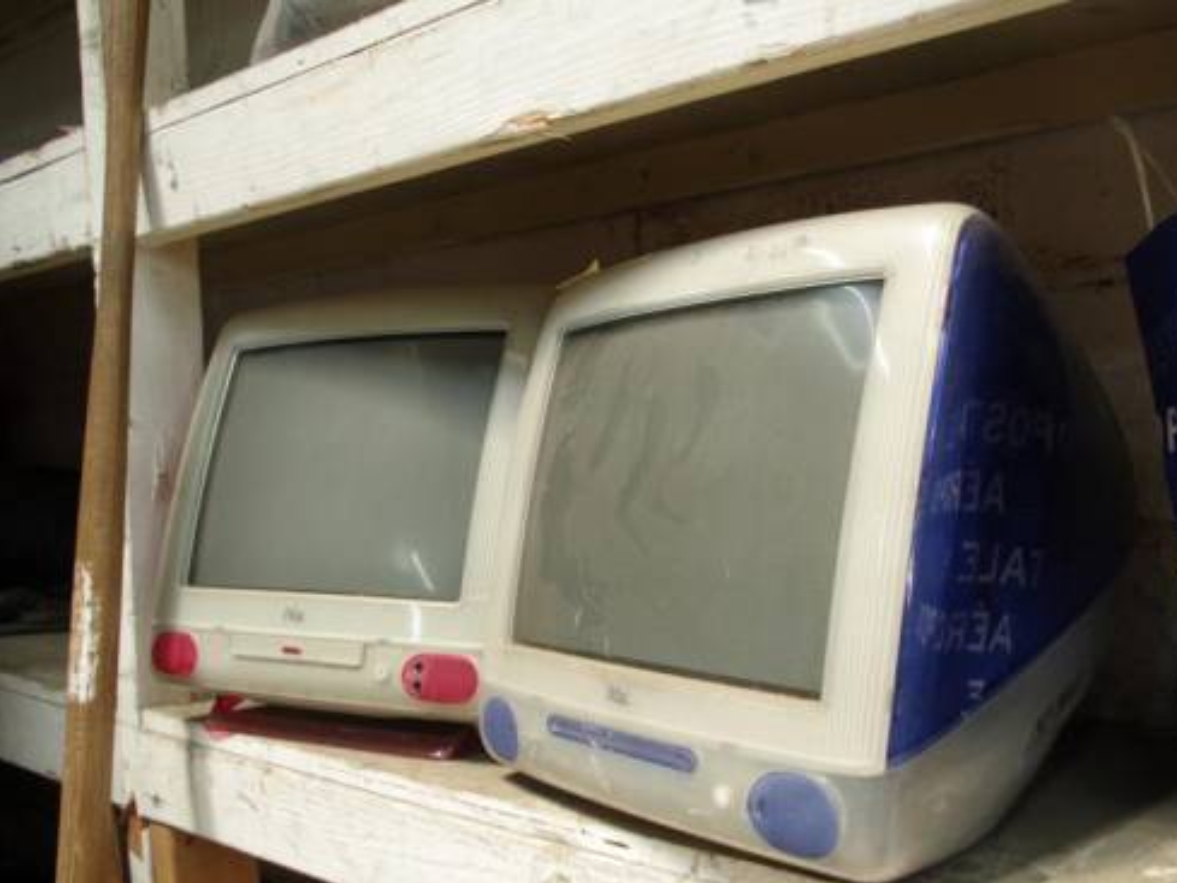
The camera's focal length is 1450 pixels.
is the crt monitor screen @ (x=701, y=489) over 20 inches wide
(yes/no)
no
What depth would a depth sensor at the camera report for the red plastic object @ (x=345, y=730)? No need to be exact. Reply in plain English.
It's about 43 inches away.
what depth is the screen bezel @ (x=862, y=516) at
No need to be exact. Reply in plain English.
Roughly 30 inches from the viewpoint.
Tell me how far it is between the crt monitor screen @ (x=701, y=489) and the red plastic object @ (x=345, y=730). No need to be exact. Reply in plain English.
I get 16 inches.
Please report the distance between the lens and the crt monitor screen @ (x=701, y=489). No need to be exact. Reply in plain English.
I'd estimate 33 inches.
